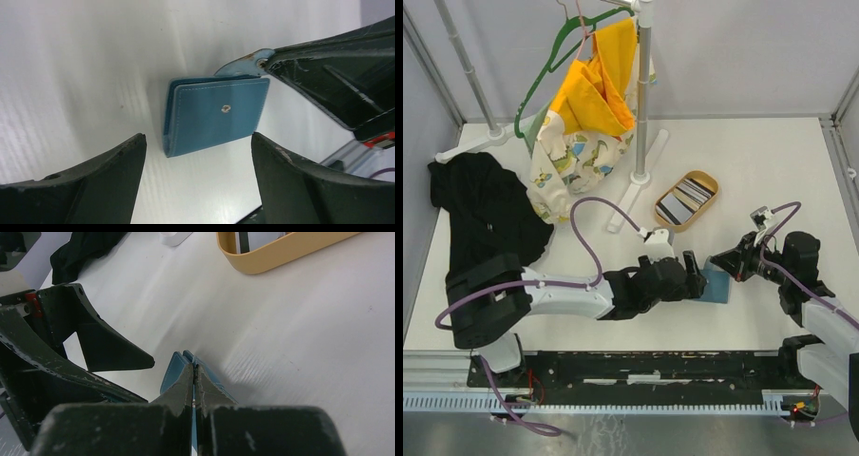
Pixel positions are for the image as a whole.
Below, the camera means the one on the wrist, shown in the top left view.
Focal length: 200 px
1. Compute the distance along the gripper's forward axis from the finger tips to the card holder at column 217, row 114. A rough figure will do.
33mm.
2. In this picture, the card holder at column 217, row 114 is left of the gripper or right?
Right.
